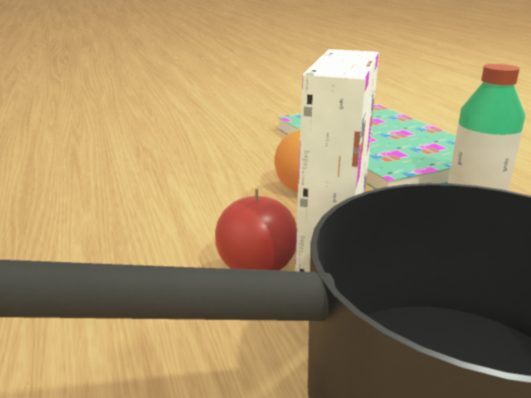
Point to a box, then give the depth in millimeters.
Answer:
(333, 138), 313 millimeters

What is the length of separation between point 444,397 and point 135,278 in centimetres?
12.5

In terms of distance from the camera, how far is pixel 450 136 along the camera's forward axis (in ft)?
2.146

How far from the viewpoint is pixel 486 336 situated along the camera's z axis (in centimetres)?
33.5

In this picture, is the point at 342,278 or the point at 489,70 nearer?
the point at 342,278

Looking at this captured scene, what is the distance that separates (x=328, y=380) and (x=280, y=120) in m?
0.517

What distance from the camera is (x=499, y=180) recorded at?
48.4cm

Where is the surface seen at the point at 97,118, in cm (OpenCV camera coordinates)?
(-24.8, -11.9, 77.3)

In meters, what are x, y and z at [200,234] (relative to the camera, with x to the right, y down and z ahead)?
(-0.057, 0.031, 0.460)

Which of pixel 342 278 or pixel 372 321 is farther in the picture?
pixel 342 278

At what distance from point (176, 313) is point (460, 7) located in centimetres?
246.6

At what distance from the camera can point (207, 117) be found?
781 millimetres

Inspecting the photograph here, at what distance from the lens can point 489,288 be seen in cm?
34.4

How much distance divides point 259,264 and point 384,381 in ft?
0.577

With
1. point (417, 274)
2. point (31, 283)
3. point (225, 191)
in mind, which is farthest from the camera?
point (225, 191)

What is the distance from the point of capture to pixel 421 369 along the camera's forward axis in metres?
0.193

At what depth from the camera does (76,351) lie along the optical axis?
1.068 ft

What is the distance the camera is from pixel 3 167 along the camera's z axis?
0.595 metres
